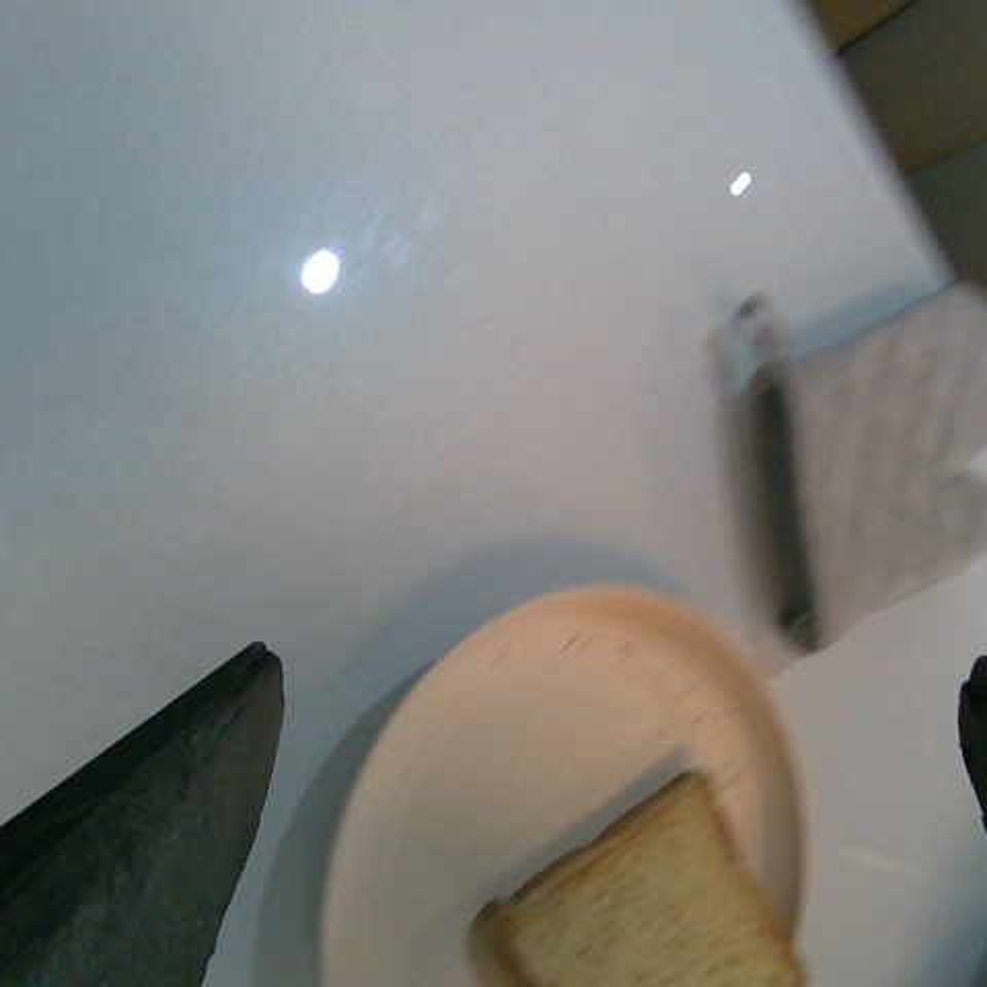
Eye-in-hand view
Question: What is the forward (approach-axis) distance from the jaw tips to the bread at 654,905?
1. 4.5 inches
2. 2.6 inches
Answer: 1

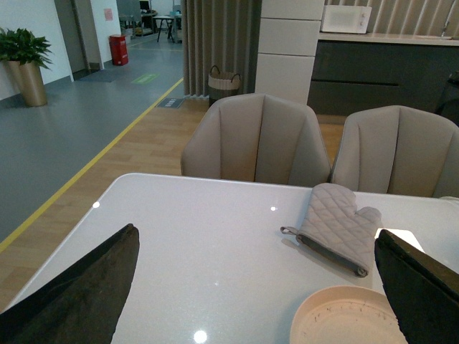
Question: What is the forward (approach-axis) distance from the jaw tips to the plate at 343,314?
1. 15.1 inches
2. 7.6 inches
Answer: 2

